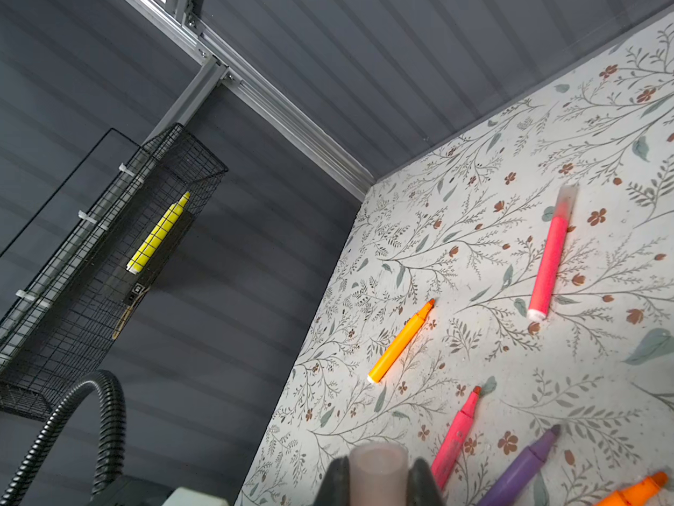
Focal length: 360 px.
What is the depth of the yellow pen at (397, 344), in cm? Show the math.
True span ≈ 12.0 cm
Edge pixels: (370, 381), (433, 299)
Span in the image = √((433 - 370)² + (381 - 299)²) = 103 px
Distance = focal length · true span / span in the image = 360 · 12.0 / 103 = 41.9 cm
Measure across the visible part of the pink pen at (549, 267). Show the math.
True span ≈ 13.7 cm
Edge pixels: (535, 321), (571, 185)
Span in the image = √((571 - 535)² + (321 - 185)²) = 141 px
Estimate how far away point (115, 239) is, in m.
0.562
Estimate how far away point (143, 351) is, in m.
0.573
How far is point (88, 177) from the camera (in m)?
0.559
